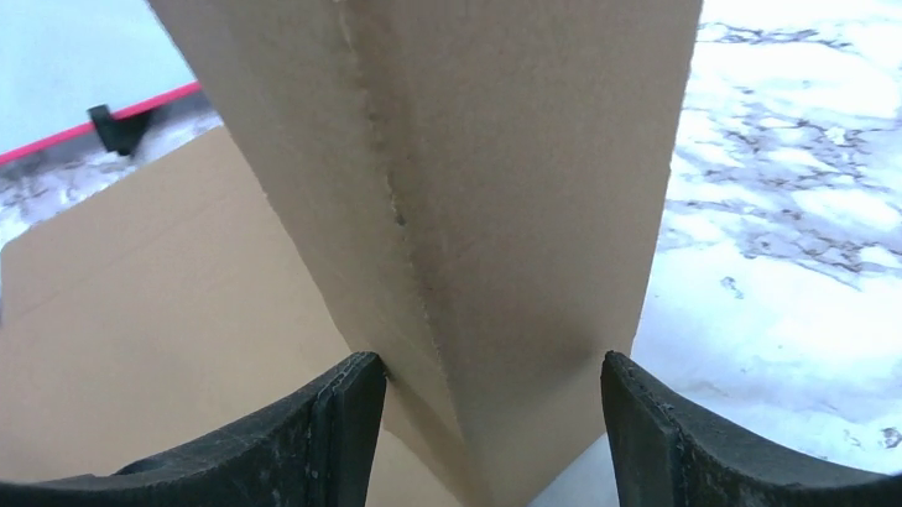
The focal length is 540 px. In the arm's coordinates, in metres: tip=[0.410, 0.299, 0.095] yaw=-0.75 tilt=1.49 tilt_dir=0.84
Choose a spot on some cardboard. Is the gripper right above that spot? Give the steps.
Cardboard: at (453, 123)
Going straight down, the gripper lands at: (490, 364)
Error right in the image ≈ 0.017 m, ignoring height (the point only appears left of the landing spot because of the viewpoint)
Error up in the image ≈ -0.013 m, ignoring height (the point only appears above the landing spot because of the viewpoint)
Image right, in the arm's axes = (cos(yaw), sin(yaw)) = (cos(-0.75), sin(-0.75)) = (0.732, -0.682)
Image up, in the arm's axes = (-sin(yaw), cos(yaw)) = (0.682, 0.732)
Move = error right * image right + error up * image up = 0.017 * (0.732, -0.682) + (-0.013) * (0.682, 0.732) = (0.004, -0.021) m
Target = tip + move = (0.410, 0.299) + (0.004, -0.021) = (0.414, 0.278) m
Length of the move = sqrt(0.004^2 + (-0.021)^2) = 0.021 m
Lined up (within 0.02 m)? 0.021 >= 0.02, so no
